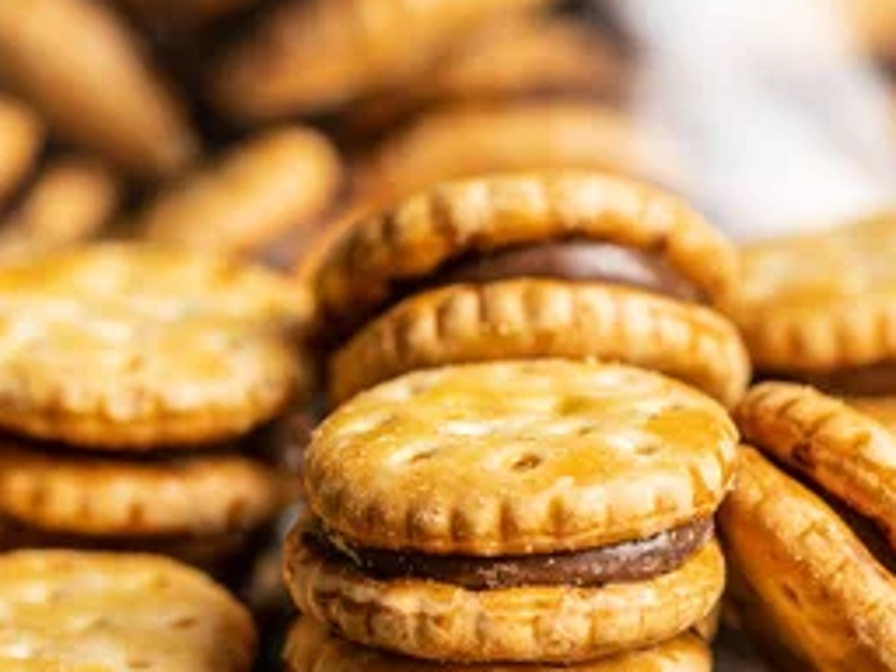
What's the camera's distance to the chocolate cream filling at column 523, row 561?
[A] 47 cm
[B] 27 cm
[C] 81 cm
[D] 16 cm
[A] 47 cm
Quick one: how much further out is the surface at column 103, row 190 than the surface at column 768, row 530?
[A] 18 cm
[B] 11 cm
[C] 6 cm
[B] 11 cm
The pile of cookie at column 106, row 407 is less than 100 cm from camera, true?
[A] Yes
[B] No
[A] Yes
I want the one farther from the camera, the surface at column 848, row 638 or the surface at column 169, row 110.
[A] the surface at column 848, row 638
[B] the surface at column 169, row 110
[B] the surface at column 169, row 110
